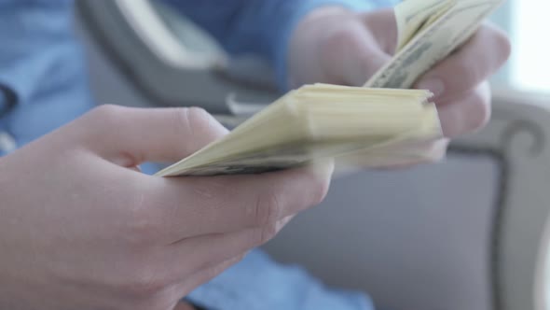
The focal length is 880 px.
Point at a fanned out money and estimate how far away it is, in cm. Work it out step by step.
Position in the image: (321, 132)
Endpoints: (158, 174), (435, 109)
Size in the image = √((435 - 158)² + (174 - 109)²) = 285 px
Actual size ≈ 11.5 cm
Distance = focal length · actual size / size in the image = 880 · 11.5 / 285 = 35.5 cm
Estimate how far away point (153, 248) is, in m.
0.433
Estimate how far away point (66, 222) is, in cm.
43.3
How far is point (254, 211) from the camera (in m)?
0.424
